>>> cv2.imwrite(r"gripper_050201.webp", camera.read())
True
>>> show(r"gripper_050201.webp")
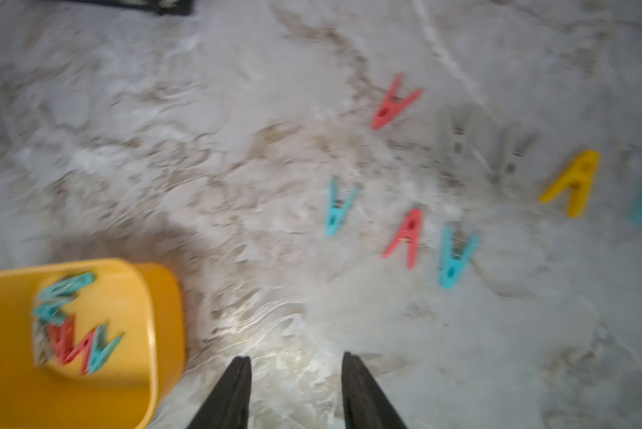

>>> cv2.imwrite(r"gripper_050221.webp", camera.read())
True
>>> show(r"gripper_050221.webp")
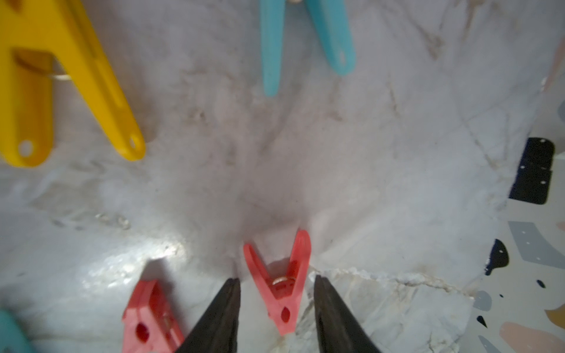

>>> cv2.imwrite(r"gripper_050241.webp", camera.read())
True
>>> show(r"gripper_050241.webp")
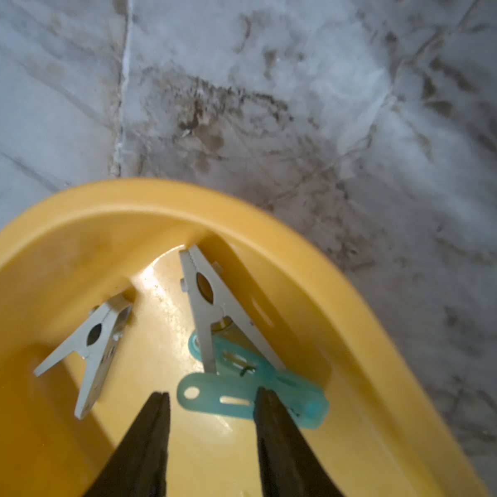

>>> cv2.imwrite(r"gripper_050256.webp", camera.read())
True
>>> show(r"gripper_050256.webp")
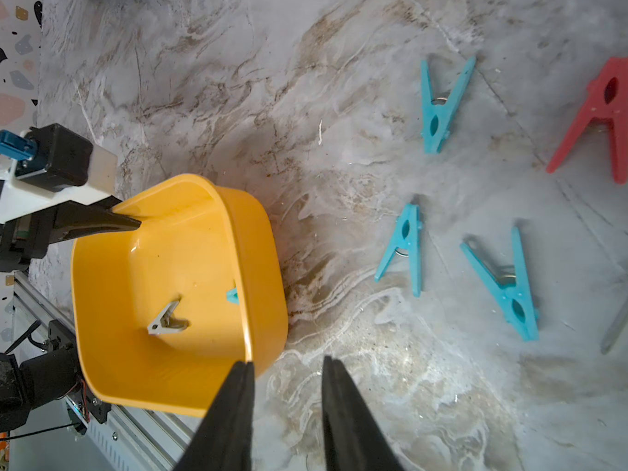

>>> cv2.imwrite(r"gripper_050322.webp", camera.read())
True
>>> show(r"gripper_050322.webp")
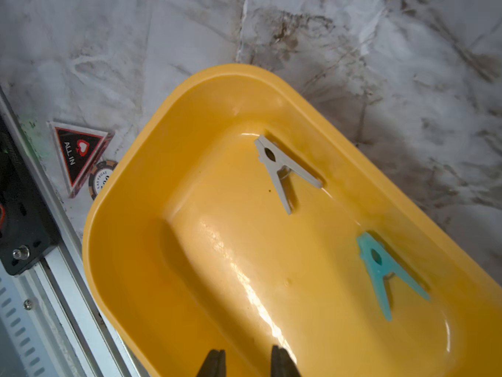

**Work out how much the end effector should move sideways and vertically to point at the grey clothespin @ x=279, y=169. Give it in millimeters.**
Right 21 millimeters, then up 37 millimeters

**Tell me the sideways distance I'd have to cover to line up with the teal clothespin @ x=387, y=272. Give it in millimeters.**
Right 94 millimeters

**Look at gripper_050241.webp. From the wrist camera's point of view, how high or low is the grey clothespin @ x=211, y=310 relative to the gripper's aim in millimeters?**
Up 18 millimeters

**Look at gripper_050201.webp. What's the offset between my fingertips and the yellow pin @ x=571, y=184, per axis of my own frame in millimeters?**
Right 252 millimeters, then up 15 millimeters, then forward 164 millimeters

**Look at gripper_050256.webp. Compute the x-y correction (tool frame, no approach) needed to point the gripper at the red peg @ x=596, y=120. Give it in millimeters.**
Right 153 millimeters, then up 52 millimeters

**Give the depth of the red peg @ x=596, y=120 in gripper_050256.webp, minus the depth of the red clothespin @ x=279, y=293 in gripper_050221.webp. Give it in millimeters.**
59 millimeters

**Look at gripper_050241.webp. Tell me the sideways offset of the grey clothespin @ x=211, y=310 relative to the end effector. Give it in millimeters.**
Left 2 millimeters

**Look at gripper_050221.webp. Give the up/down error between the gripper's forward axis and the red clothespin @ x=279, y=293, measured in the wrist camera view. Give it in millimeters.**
Down 3 millimeters

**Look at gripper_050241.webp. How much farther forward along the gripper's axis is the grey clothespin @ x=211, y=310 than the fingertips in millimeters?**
Approximately 25 millimeters

